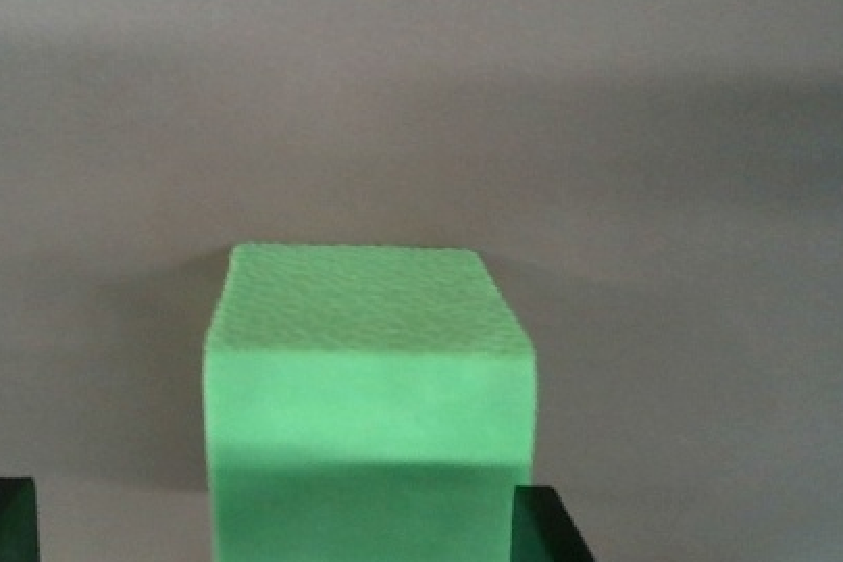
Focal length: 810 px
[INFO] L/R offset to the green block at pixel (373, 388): 18 mm right.
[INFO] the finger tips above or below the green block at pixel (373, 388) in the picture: Below.
